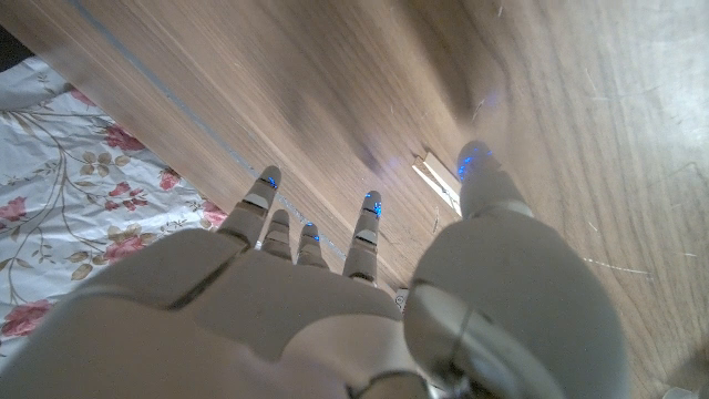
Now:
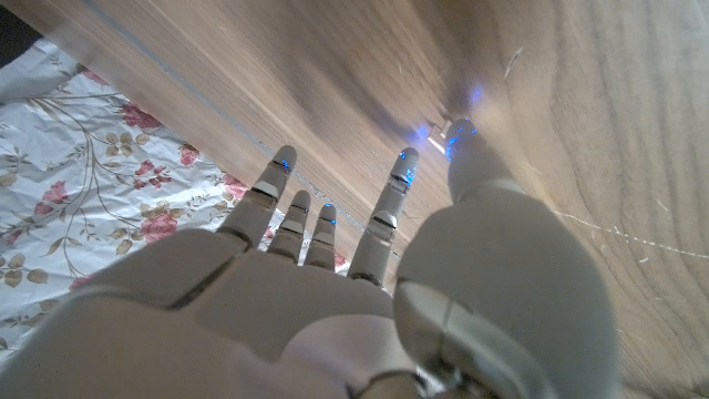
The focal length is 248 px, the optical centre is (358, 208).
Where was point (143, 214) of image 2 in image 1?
[110, 237]
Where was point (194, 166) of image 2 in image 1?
[173, 191]
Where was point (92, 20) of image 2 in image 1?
[102, 46]
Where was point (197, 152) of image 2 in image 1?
[179, 177]
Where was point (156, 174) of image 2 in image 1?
[132, 196]
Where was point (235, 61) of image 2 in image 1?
[243, 93]
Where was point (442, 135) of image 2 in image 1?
[425, 164]
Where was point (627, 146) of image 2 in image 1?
[562, 177]
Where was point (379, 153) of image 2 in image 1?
[368, 180]
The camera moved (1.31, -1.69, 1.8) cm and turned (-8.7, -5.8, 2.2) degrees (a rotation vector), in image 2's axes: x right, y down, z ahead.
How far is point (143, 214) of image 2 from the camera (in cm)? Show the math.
In image 1: (110, 237)
Lens distortion: small
Corrected for the turn = (110, 237) rotated by (8.7, 5.8, -2.2) degrees = (158, 206)
Shift in x = 158 − 143 = 15 px
Pixels from centre = 158 − 358 = -200 px
Depth = (focal length × move right − pixels from centre × move ahead) / shift = (248 × 1.31 − (-200) × 1.8) / 15 = (324.88 − (-360)) / 15 = 684.88 / 15 = 45.7 cm
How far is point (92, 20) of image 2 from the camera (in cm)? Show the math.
In image 1: (102, 46)
Lens distortion: small, but non-square pixels can throw off triangulation
Depth ≈ 26.0 cm
